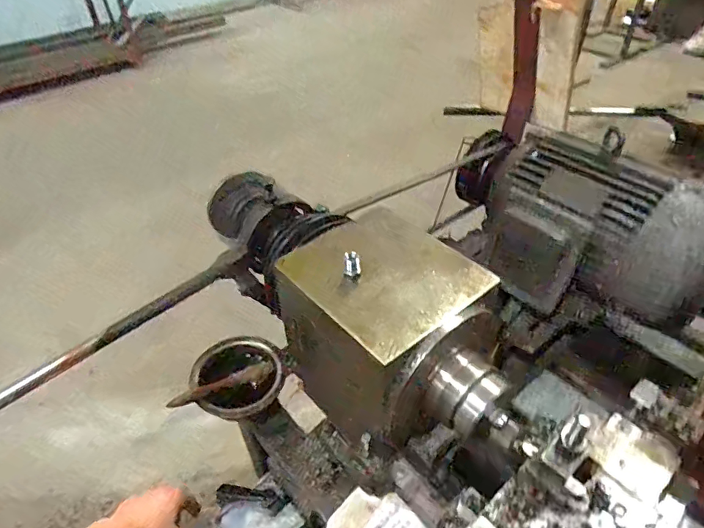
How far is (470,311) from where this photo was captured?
1.439ft

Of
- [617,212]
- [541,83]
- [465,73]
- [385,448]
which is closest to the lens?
[385,448]

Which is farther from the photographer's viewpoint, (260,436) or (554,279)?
(260,436)

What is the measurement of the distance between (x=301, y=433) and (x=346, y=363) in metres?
0.121

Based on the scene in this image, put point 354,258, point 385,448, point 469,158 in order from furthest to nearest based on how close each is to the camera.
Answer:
point 469,158 > point 385,448 > point 354,258

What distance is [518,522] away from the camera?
39.3cm

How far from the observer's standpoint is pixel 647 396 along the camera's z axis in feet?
1.630

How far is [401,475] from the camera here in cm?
49.9

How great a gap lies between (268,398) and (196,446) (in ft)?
2.804

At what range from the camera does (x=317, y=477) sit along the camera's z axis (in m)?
0.653

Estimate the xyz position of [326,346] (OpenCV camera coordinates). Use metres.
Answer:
(-0.035, 0.115, 0.669)

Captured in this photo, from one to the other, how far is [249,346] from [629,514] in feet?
1.669

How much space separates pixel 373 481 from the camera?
50.6 cm

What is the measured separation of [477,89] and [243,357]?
703mm

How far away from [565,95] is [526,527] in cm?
71.8

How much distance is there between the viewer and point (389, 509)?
56.5 centimetres

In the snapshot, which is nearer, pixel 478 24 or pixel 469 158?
pixel 469 158

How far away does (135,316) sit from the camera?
0.567 m

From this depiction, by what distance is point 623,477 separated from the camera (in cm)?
45.5

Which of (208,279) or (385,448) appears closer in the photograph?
(385,448)

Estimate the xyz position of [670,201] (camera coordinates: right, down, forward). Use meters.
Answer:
(0.387, -0.076, 0.584)

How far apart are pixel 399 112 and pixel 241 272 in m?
0.590

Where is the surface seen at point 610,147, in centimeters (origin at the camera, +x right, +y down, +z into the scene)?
(34.2, -15.4, 63.6)
